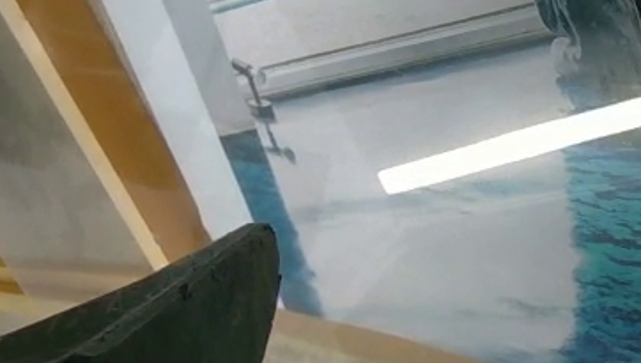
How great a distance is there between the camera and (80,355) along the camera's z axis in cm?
9.1

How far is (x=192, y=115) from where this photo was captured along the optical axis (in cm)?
25.9

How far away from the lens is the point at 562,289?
18.5 centimetres

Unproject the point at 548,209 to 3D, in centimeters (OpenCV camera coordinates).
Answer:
(5.2, 0.7, 17.4)

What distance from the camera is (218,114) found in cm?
24.8

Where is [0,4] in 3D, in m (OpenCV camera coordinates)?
(-0.099, -0.057, 0.268)

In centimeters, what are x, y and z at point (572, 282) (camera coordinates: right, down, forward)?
(6.1, 2.5, 18.1)

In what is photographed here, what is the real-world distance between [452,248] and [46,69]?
0.15m

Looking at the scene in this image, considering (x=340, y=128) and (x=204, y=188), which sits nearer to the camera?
(x=340, y=128)

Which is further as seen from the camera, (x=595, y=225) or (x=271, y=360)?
(x=271, y=360)

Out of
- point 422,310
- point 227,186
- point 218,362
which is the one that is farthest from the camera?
point 227,186

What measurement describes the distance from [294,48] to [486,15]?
6.4 cm

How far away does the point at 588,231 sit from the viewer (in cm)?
16.9

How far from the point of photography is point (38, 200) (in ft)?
1.32

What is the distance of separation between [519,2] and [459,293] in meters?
0.09

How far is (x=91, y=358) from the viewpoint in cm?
9.0

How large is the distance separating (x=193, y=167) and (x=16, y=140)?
0.14 m

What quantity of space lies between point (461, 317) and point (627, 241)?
0.224ft

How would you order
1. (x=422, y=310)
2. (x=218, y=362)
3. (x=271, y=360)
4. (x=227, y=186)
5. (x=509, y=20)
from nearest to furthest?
(x=218, y=362)
(x=509, y=20)
(x=422, y=310)
(x=227, y=186)
(x=271, y=360)

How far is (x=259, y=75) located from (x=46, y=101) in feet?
0.47

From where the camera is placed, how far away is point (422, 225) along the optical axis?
0.685ft

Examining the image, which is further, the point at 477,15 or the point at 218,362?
the point at 477,15

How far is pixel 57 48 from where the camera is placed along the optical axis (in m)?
0.27
